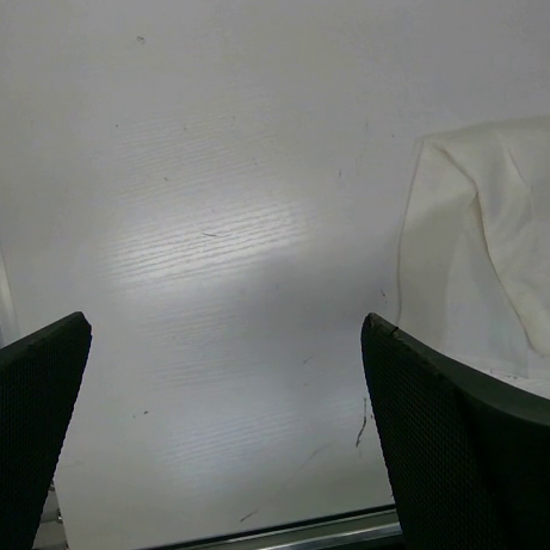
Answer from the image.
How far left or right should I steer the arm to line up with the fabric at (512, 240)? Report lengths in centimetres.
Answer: right by 22 centimeters
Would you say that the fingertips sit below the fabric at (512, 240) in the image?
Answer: yes
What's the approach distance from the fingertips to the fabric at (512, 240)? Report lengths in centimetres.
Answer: 17 centimeters
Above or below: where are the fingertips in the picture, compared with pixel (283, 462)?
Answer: above
